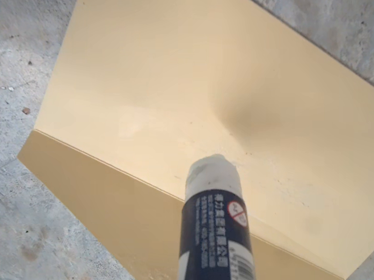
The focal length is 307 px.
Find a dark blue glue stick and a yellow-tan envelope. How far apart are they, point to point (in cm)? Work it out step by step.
Dark blue glue stick: at (215, 247), depth: about 9.3 cm
Yellow-tan envelope: at (201, 58), depth: about 15.4 cm
Offset in the image plane: about 6.9 cm
Depth offset = 15.4 - 9.3 = 6.1 cm
Total distance = sqrt(offset in the image plane^2 + depth offset^2) = sqrt(6.9^2 + 6.1^2) = 9.2 cm
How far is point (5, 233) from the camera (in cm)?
19.4
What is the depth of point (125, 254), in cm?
20.3
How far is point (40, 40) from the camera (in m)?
0.149
